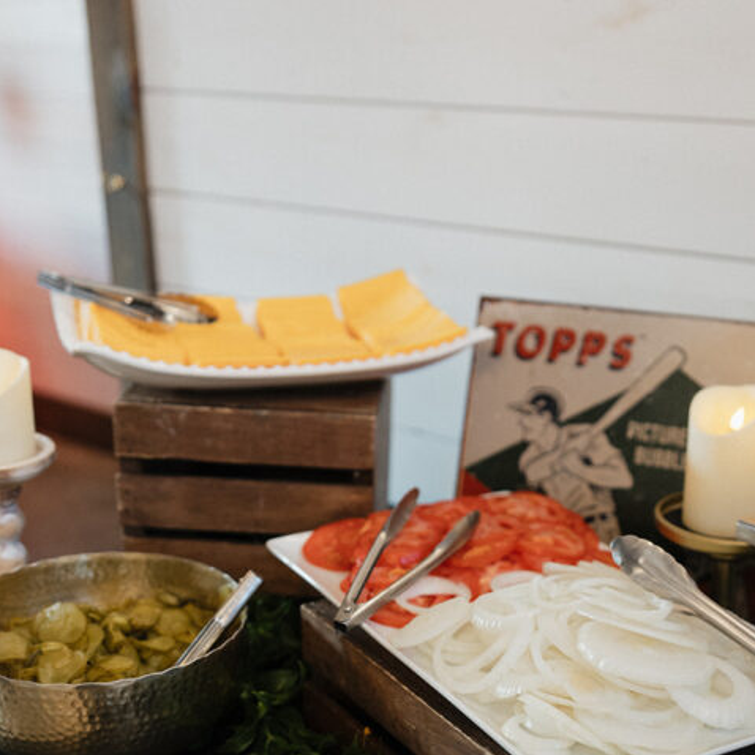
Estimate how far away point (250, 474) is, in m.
1.106
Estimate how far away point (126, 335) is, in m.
1.118
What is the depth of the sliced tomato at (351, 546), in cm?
98.0
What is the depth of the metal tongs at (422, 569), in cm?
90.1
